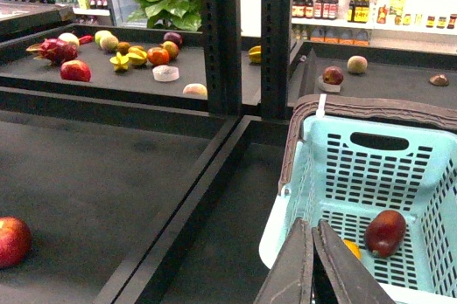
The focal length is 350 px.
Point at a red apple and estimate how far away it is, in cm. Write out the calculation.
Location: (12, 239)
Edge pixels: (15, 217), (15, 265)
Size in the image = 265 - 217 = 48 px
Actual size ≈ 7.9 cm
Distance = focal length · actual size / size in the image = 350 · 7.9 / 48 = 57.6 cm
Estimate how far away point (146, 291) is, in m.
0.489
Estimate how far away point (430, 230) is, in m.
0.619
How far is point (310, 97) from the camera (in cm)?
46.6
